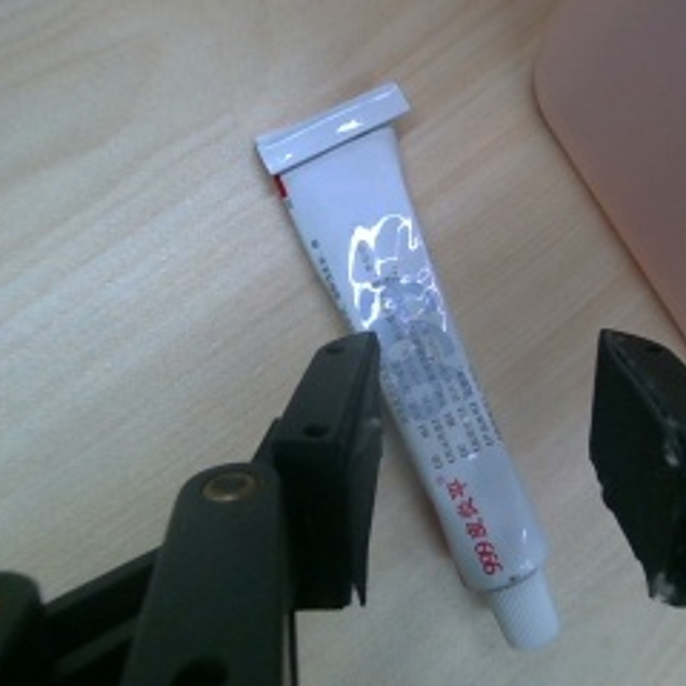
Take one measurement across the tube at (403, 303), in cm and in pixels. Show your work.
Actual span ≈ 12.5 cm
Endpoints: (326, 112), (542, 644)
Span in pixels = sqrt((542 - 326)^2 + (644 - 112)^2) = 574 px
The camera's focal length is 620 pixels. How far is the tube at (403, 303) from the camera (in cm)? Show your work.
Depth = focal length * actual span / span in pixels = 620 * 12.5 / 574 = 13.5 cm
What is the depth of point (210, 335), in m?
0.14
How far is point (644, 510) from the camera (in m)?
0.08
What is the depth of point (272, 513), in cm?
6.5
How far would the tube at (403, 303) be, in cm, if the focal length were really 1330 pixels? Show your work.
Depth = focal length * actual span / span in pixels = 1330 * 12.5 / 574 = 29.0 cm
